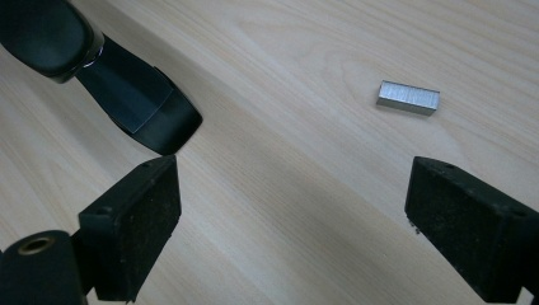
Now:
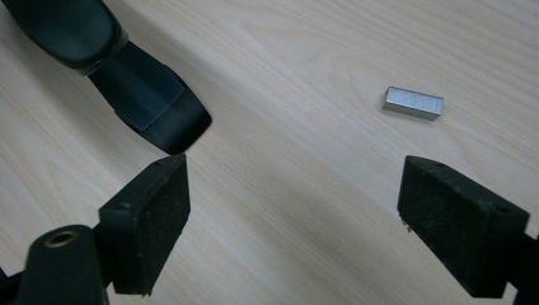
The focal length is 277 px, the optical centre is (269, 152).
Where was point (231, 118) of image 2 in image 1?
[222, 117]
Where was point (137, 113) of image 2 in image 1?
[130, 114]
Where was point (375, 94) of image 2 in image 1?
[369, 89]
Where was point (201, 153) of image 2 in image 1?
[193, 152]
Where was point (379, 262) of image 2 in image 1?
[369, 263]
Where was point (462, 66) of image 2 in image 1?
[463, 56]
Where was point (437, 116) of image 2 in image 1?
[434, 111]
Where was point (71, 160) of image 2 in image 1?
[71, 161]
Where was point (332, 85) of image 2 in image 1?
[324, 81]
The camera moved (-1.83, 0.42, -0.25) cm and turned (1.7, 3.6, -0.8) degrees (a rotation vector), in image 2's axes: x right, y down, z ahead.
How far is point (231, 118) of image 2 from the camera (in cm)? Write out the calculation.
Same point in image 1: (222, 117)
Lens distortion: small
Without the rotation = (222, 117) rotated by (-1.7, -3.6, 0.8) degrees = (205, 124)
Parallax in x = 205 - 231 = -26 px
Pixels from centre = 205 - 269 = -64 px
Depth = (focal length × move right - pixels from centre × move ahead) / parallax = (277 × (-1.83) - (-64) × (-0.25)) / (-26) = (-506.91 - 16) / (-26) = -522.91 / (-26) = 20.1 cm
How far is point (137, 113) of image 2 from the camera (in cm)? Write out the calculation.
Same point in image 1: (130, 114)
Lens distortion: small
Without the rotation = (130, 114) rotated by (-1.7, -3.6, 0.8) degrees = (109, 119)
Parallax in x = 109 - 137 = -28 px
Pixels from centre = 109 - 269 = -160 px
Depth = (focal length × move right - pixels from centre × move ahead) / parallax = (277 × (-1.83) - (-160) × (-0.25)) / (-28) = (-506.91 - 40) / (-28) = -546.91 / (-28) = 19.5 cm
